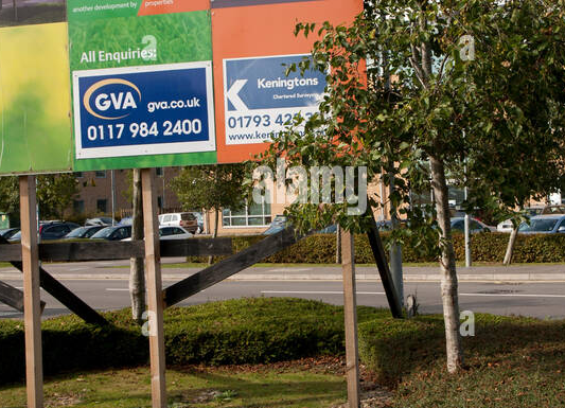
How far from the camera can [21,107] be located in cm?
1065

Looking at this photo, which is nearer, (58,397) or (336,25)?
(336,25)

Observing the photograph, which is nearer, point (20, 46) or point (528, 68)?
point (528, 68)

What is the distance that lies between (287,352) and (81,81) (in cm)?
482

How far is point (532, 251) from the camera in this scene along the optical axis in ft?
92.9

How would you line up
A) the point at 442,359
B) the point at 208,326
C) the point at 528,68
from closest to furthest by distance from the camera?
the point at 528,68 → the point at 442,359 → the point at 208,326

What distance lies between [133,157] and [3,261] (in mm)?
2111

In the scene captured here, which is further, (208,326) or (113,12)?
(208,326)

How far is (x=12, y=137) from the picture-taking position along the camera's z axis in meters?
10.7

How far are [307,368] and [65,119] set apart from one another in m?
4.58

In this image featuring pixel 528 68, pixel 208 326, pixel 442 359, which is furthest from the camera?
pixel 208 326

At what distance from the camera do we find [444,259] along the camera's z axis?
9.55 metres

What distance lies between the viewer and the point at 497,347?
10.0 metres

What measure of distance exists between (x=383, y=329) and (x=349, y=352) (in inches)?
93.4

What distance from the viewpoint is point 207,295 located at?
2514cm

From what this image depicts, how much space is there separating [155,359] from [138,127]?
2.47 m

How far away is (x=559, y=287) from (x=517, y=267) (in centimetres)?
467

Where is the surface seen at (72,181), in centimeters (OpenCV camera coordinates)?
(-391, -41, 1805)

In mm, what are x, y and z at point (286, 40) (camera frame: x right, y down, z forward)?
(48, -1704, 10097)

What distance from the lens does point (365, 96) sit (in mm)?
8997

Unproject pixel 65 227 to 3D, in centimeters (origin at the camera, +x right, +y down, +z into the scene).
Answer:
(-1166, 127, 5187)

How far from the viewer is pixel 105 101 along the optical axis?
10.4 m

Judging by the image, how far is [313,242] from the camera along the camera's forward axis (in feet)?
104
